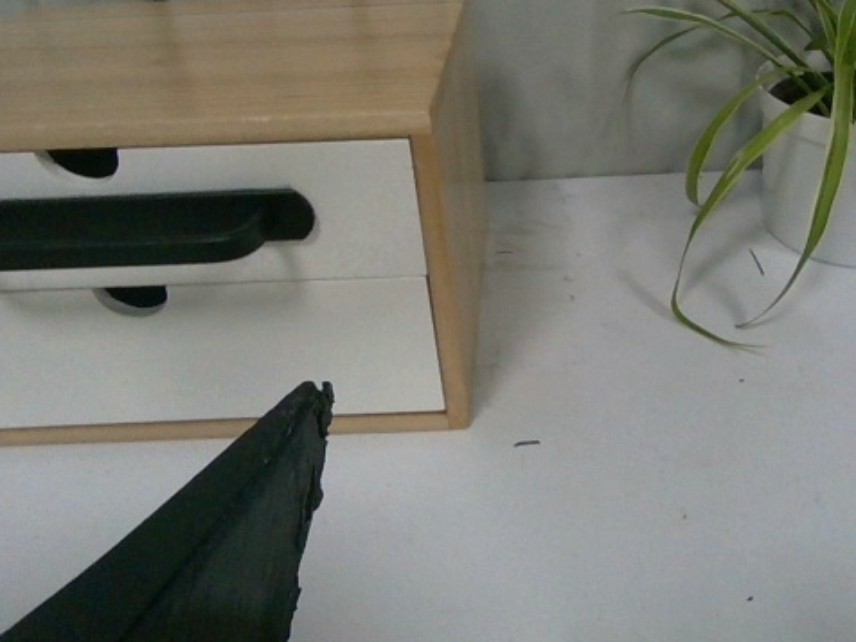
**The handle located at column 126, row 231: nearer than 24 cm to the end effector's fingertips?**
no

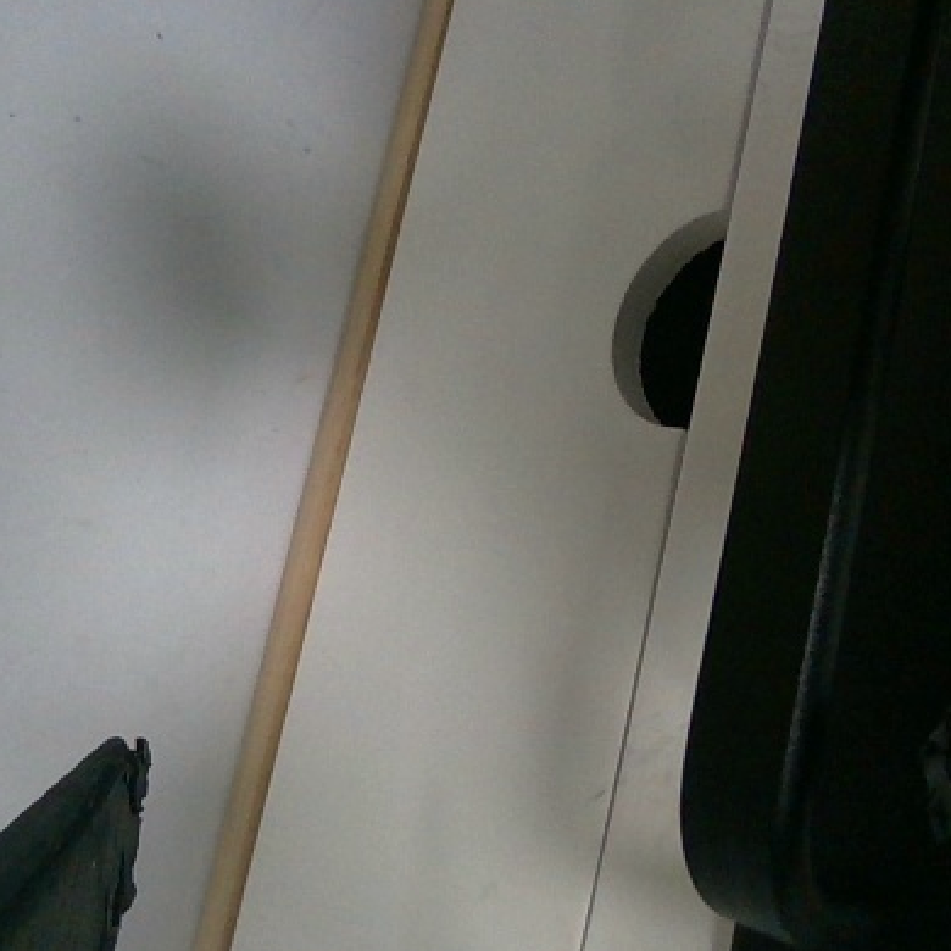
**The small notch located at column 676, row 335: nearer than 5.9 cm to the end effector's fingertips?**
no

